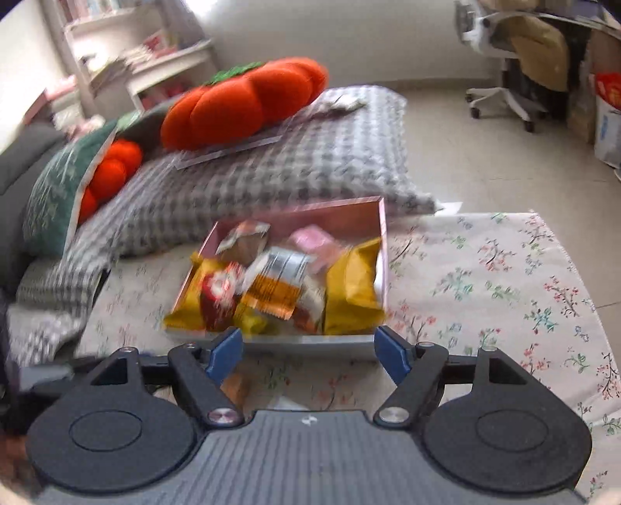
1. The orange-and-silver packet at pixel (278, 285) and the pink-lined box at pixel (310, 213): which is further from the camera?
The pink-lined box, I'd say.
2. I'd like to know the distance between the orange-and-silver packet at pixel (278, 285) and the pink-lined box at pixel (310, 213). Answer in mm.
Roughly 150 mm.
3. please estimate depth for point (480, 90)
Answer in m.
About 1.293 m from the camera.
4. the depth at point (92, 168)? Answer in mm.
Around 549 mm.
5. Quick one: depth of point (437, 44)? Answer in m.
1.451 m from the camera.
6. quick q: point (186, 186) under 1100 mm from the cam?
yes
